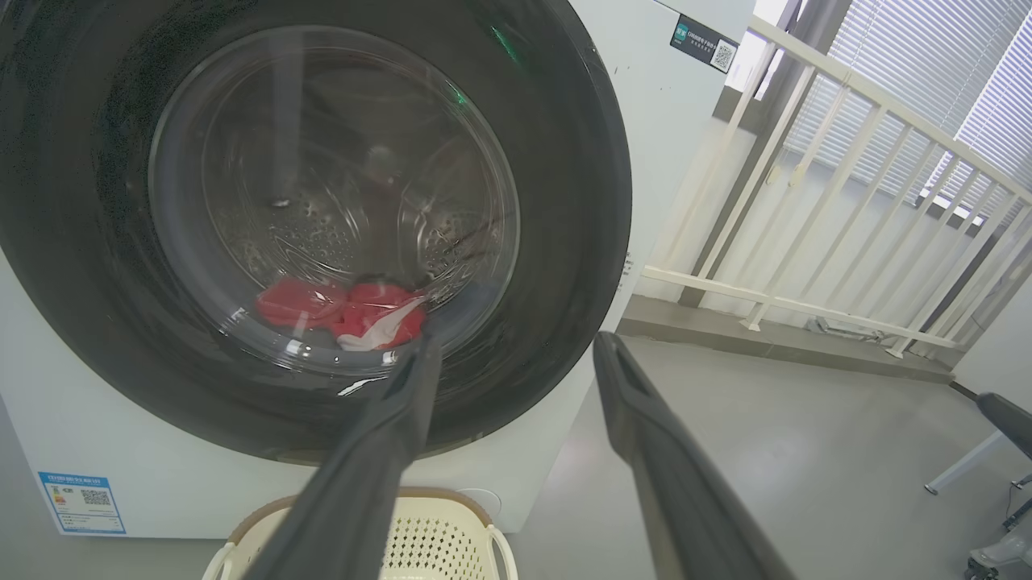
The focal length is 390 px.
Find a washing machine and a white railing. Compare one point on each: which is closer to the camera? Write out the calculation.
Washing machine: pixel (274, 151), depth: about 36.2 cm
White railing: pixel (900, 325), depth: about 196.0 cm
Comparison: 36.2 < 196.0
Closer to the camera: washing machine
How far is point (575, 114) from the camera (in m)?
0.299
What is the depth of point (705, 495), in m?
0.059
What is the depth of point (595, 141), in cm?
30.8
